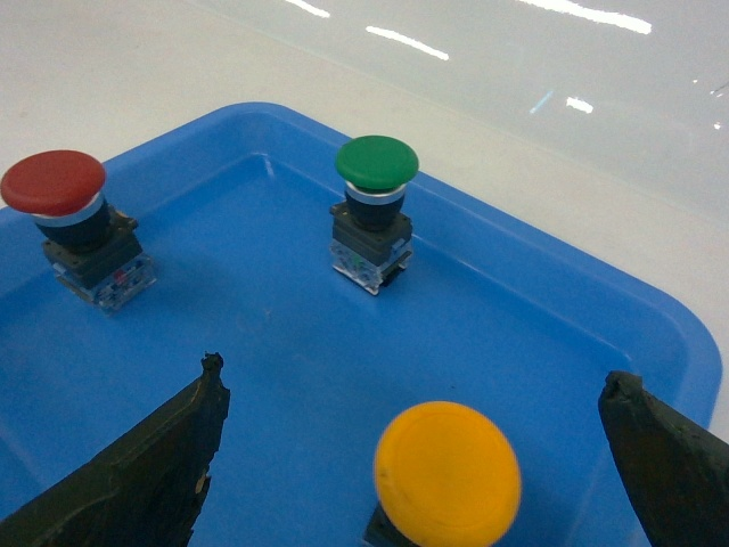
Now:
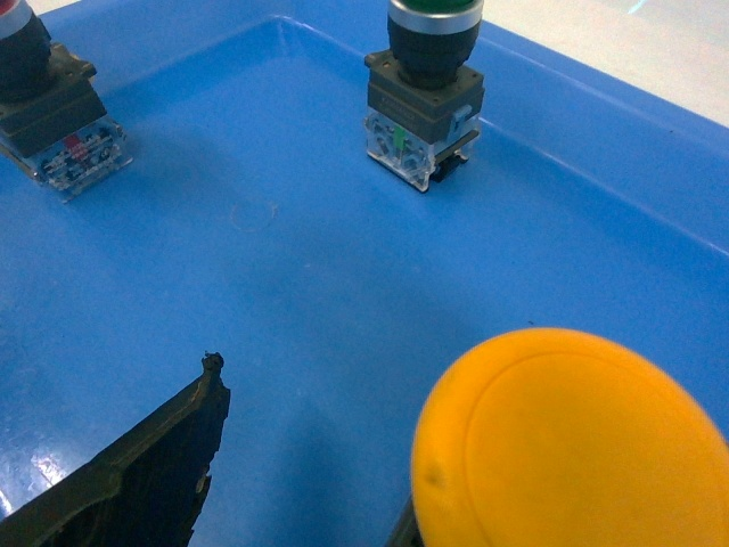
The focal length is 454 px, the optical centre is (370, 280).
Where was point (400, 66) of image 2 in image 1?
[354, 217]
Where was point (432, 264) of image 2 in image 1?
[383, 349]
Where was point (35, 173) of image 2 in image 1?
[92, 299]
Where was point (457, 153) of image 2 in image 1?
[398, 265]
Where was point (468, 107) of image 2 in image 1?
[402, 240]
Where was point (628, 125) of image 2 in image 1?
[511, 244]
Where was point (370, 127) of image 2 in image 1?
[334, 250]
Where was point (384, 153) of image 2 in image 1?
[345, 267]
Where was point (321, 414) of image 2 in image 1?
[313, 462]
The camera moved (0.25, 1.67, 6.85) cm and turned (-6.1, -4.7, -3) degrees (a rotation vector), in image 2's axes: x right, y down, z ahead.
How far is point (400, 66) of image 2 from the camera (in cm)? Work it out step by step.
In image 1: (354, 217)
Lens distortion: small
Corrected for the turn = (354, 217) rotated by (6.1, 4.7, 3) degrees = (396, 167)
Disparity in y = 167 - 66 = 101 px
Pixels from centre = 167 - 280 = -113 px
Depth = (focal length * move down - pixels from centre * move ahead) / disparity = (454 * 1.67 - (-113) * 6.85) / 101 = (758.18 - (-774.05)) / 101 = 1532.23 / 101 = 15.2 cm
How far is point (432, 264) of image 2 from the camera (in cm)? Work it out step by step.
In image 1: (383, 349)
Lens distortion: small
Corrected for the turn = (383, 349) rotated by (6.1, 4.7, 3) degrees = (418, 302)
Disparity in y = 302 - 264 = 38 px
Pixels from centre = 302 - 280 = 22 px
Depth = (focal length * move down - pixels from centre * move ahead) / disparity = (454 * 1.67 - 22 * 6.85) / 38 = (758.18 - 150.7) / 38 = 607.48 / 38 = 16.0 cm
